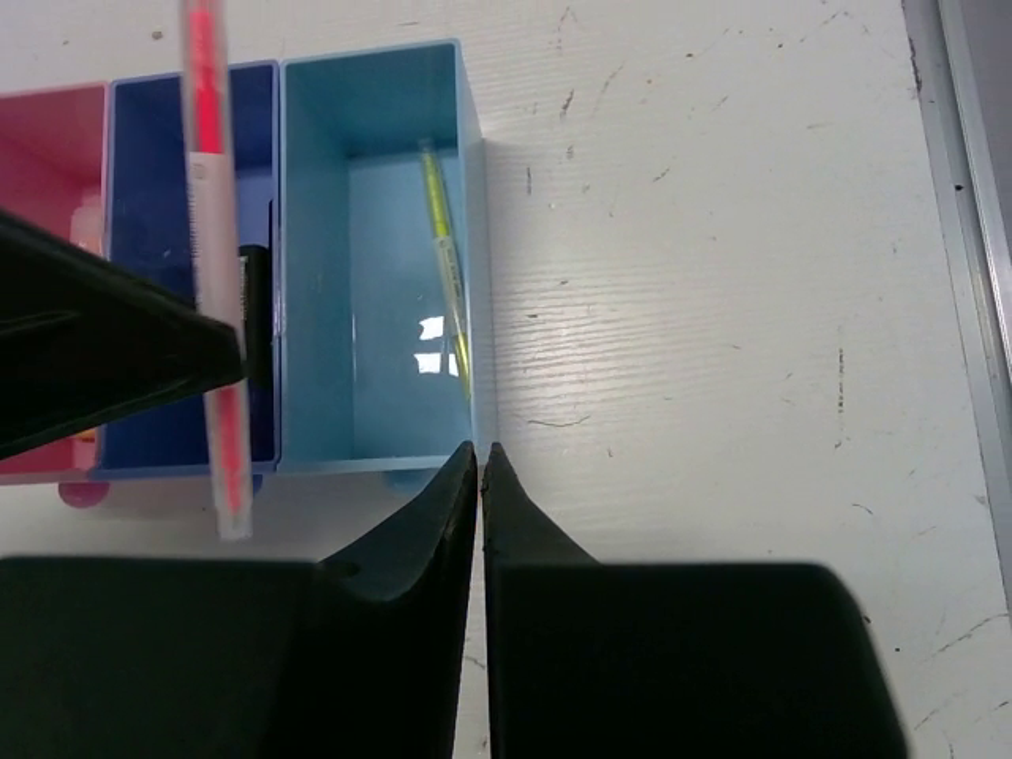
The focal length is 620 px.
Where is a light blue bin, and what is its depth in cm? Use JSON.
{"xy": [373, 402], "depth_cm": 29.6}
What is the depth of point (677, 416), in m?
0.28
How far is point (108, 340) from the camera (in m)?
0.13
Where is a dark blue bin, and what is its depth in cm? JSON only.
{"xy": [163, 441], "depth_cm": 26.9}
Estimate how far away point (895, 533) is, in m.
0.27
